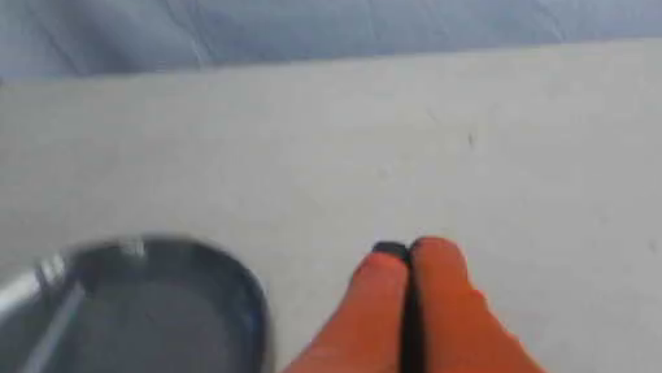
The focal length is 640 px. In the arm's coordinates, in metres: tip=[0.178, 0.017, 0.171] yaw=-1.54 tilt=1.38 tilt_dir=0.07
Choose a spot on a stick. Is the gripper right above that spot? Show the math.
Stick: at (40, 360)
Going straight down, the gripper lands: below the image
Offset right in the image ≈ -0.264 m
Offset up in the image ≈ 0.173 m
Image right, in the arm's axes = (cos(yaw), sin(yaw)) = (cos(-1.54), sin(-1.54)) = (0.031, -1.000)
Image up, in the arm's axes = (-sin(yaw), cos(yaw)) = (1.000, 0.031)
Move = offset right · image right + offset up · image up = -0.264 · (0.031, -1.000) + 0.173 · (1.000, 0.031) = (0.165, 0.269) m
New position = tip + move = (0.178, 0.017) + (0.165, 0.269) = (0.343, 0.286) m
Distance to move = √(0.165² + 0.269²) = 0.316 m
Lined up (within 0.02 m)? 0.316 ≥ 0.02, so no
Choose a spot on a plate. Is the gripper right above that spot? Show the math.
Plate: at (240, 320)
Going straight down, the gripper lands: below the image
Offset right in the image ≈ -0.140 m
Offset up in the image ≈ 0.184 m
Image right, in the arm's axes = (cos(yaw), sin(yaw)) = (cos(-1.54), sin(-1.54)) = (0.031, -1.000)
Image up, in the arm's axes = (-sin(yaw), cos(yaw)) = (1.000, 0.031)
Move = offset right · image right + offset up · image up = -0.140 · (0.031, -1.000) + 0.184 · (1.000, 0.031) = (0.180, 0.146) m
New position = tip + move = (0.178, 0.017) + (0.180, 0.146) = (0.358, 0.163) m
Distance to move = √(0.180² + 0.146²) = 0.232 m
Lined up (within 0.02 m)? 0.232 ≥ 0.02, so no
